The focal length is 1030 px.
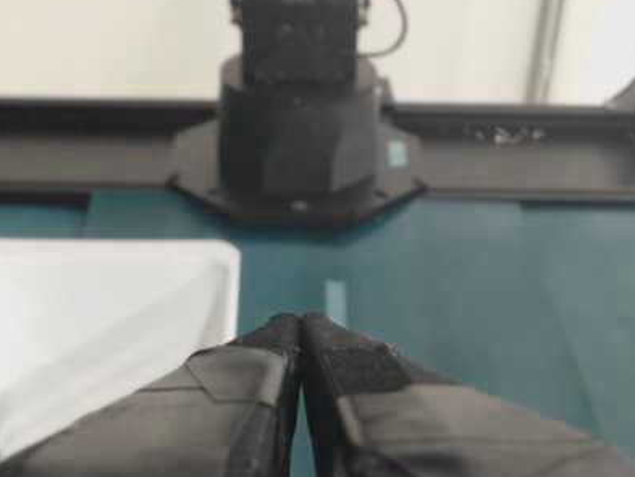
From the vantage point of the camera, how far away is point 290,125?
2.514 feet

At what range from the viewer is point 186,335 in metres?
0.539

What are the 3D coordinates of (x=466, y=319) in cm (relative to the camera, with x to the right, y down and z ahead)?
(9.8, 5.3, 67.4)

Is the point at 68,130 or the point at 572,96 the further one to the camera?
the point at 572,96

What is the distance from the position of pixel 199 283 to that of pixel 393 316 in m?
0.190

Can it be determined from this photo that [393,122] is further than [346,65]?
Yes

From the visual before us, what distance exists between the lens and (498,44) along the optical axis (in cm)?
150.7

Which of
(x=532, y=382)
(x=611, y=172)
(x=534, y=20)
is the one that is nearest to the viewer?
(x=532, y=382)

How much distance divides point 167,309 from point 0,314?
0.085 meters

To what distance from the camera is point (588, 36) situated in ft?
4.898

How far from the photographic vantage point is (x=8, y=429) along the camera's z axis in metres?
0.539

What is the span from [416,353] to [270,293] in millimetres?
113

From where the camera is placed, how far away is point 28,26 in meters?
1.541

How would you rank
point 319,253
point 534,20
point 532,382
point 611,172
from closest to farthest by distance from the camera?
point 532,382 → point 319,253 → point 611,172 → point 534,20

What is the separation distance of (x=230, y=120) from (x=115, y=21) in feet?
2.663

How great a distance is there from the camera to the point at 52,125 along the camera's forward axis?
0.944 metres

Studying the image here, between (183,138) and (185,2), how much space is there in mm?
701

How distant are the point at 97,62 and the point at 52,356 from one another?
1095mm

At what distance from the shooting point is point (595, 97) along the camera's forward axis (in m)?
1.539

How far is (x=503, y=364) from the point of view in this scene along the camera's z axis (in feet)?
2.083

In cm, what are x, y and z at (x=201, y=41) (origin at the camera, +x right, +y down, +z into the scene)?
(-17.3, -29.4, 154.6)

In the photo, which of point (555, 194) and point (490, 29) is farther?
point (490, 29)

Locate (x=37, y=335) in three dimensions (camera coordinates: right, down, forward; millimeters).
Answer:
(-145, 50, 532)
